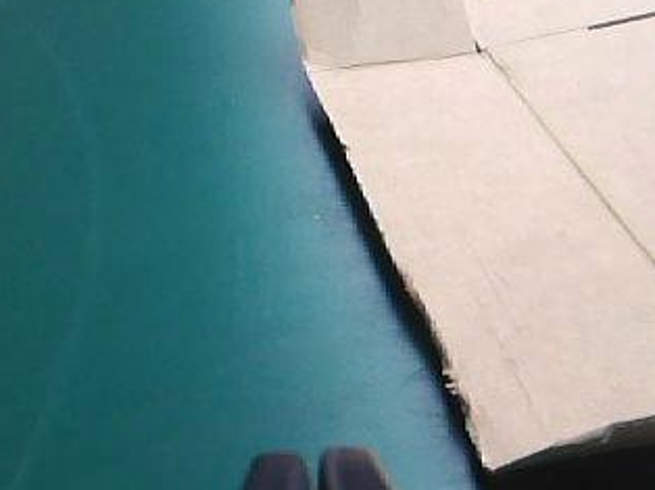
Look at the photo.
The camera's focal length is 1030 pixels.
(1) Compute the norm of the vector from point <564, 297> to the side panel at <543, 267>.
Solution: 0.7 in.
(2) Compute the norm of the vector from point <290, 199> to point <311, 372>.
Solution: 4.5 in.
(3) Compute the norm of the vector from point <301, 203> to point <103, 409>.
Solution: 5.5 in.
